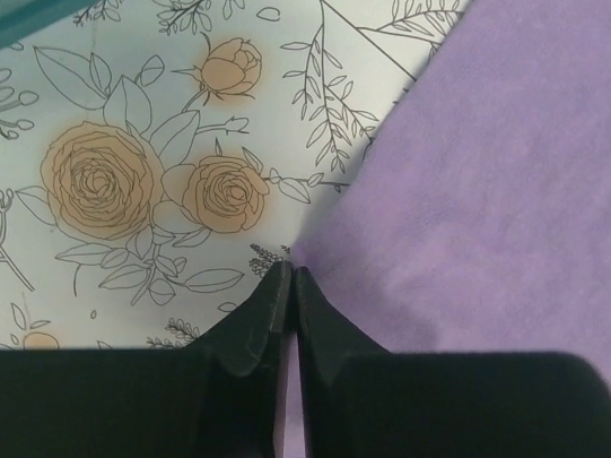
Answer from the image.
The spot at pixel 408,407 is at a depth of 31 millimeters.
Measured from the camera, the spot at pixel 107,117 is 137 millimeters away.
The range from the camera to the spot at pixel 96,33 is 131 millimeters.
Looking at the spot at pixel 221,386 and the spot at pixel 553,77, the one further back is the spot at pixel 553,77.
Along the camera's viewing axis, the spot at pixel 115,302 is 154 millimeters out.
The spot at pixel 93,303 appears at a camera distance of 153 millimeters.
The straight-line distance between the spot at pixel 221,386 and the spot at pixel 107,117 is 123 millimeters.
